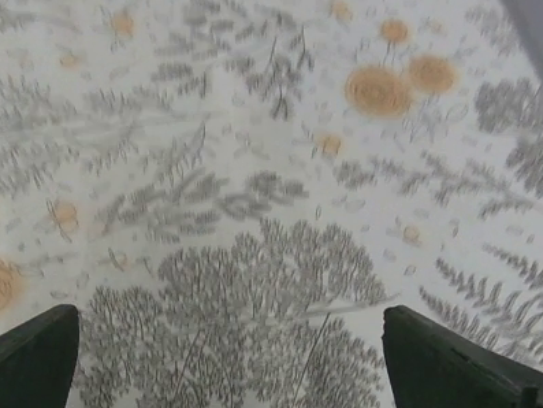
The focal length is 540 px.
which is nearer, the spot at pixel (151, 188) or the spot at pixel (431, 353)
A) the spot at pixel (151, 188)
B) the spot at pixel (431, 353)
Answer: B)
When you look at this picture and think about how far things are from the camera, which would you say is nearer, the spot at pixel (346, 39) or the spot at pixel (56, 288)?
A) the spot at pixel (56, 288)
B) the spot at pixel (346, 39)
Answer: A)
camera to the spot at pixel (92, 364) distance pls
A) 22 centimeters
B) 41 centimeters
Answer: A)
